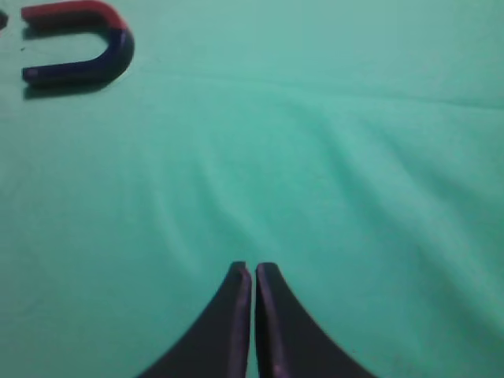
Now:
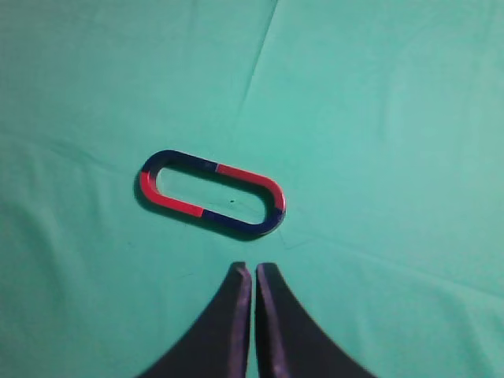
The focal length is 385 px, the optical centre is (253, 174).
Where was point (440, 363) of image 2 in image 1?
[298, 192]
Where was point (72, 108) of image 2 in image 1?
out of view
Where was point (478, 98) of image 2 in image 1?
out of view
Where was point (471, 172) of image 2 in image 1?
out of view
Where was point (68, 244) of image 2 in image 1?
out of view
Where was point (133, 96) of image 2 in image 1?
out of view
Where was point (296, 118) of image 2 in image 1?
out of view
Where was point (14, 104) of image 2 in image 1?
out of view
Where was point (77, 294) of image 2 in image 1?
out of view
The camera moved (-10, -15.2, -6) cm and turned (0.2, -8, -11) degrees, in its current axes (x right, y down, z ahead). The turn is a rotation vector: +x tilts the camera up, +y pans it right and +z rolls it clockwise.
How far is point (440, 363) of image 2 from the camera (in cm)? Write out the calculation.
Match in image 1: (298, 192)
Lens distortion: small
Corrected for the turn = (298, 192) rotated by (-0.2, 8, 11) degrees = (349, 208)
Shift in y = 208 - 363 = -155 px
Pixels from centre = 208 - 174 = 34 px
Depth = (focal length · move down - pixels from centre · move ahead) / shift = (385 · (-15.2) - 34 · (-6)) / (-155) = (-5852 - (-204)) / (-155) = -5648 / (-155) = 36.4 cm
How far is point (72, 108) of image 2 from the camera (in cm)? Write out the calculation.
Match in image 1: out of view, so can't triangulate
Depth ≈ 48.8 cm
